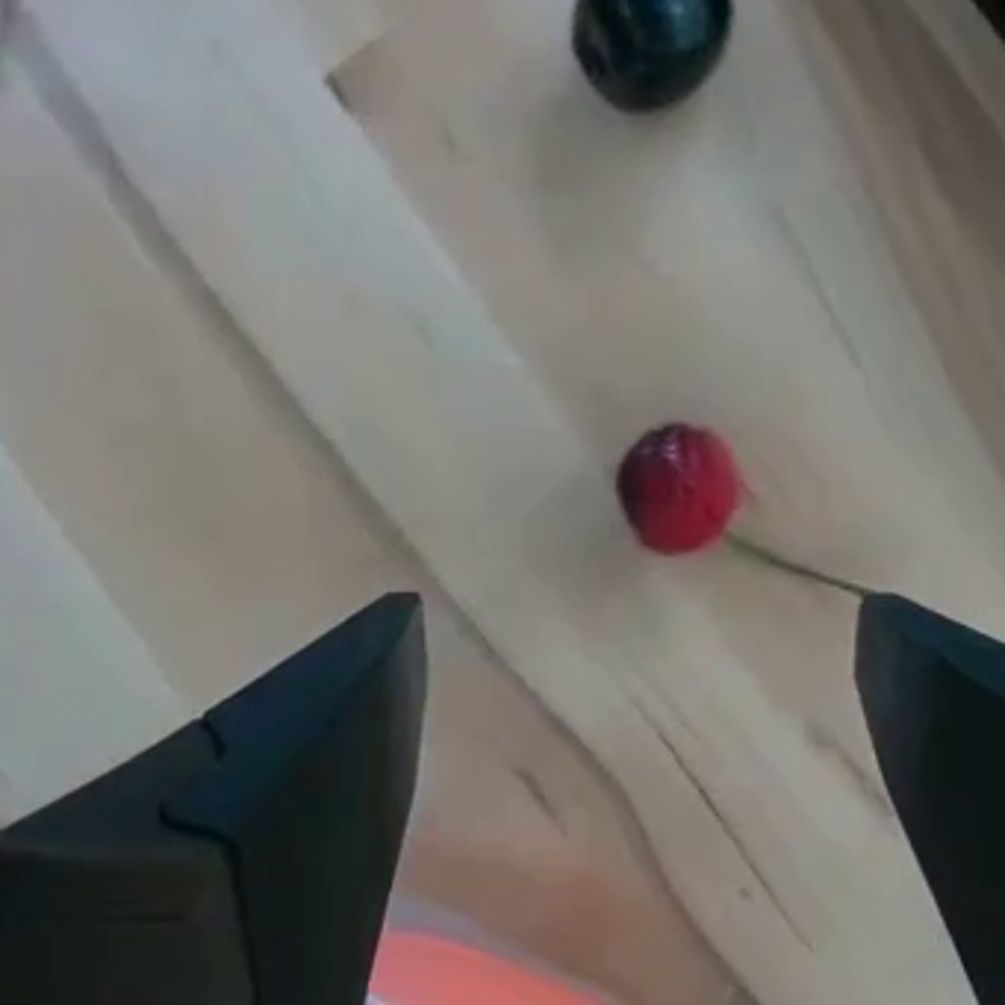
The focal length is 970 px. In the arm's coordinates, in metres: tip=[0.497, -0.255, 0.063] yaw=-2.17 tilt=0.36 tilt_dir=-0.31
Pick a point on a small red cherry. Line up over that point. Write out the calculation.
Small red cherry: at (679, 490)
Going straight down, the gripper lands at: (671, 577)
Gap right in the image ≈ 0.001 m
Gap up in the image ≈ 0.016 m
Image right, in the arm's axes = (cos(yaw), sin(yaw)) = (cos(-2.17), sin(-2.17)) = (-0.564, -0.826)
Image up, in the arm's axes = (-sin(yaw), cos(yaw)) = (0.826, -0.564)
Move = gap right * image right + gap up * image up = 0.001 * (-0.564, -0.826) + 0.016 * (0.826, -0.564) = (0.013, -0.010) m
Target = tip + move = (0.497, -0.255) + (0.013, -0.010) = (0.510, -0.265) m
Length of the move = sqrt(0.013^2 + (-0.010)^2) = 0.016 m
Already lined up (within 0.02 m)? 0.016 < 0.02, so yes
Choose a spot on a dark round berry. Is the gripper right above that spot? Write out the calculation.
Dark round berry: at (652, 22)
Going straight down, the gripper lands at: (671, 577)
Gap right in the image ≈ -0.004 m
Gap up in the image ≈ 0.087 m
Image right, in the arm's axes = (cos(yaw), sin(yaw)) = (cos(-2.17), sin(-2.17)) = (-0.564, -0.826)
Image up, in the arm's axes = (-sin(yaw), cos(yaw)) = (0.826, -0.564)
Move = gap right * image right + gap up * image up = -0.004 * (-0.564, -0.826) + 0.087 * (0.826, -0.564) = (0.074, -0.046) m
Target = tip + move = (0.497, -0.255) + (0.074, -0.046) = (0.571, -0.301) m
Length of the move = sqrt(0.074^2 + (-0.046)^2) = 0.087 m
Lined up (within 0.02 m)? 0.087 >= 0.02, so no
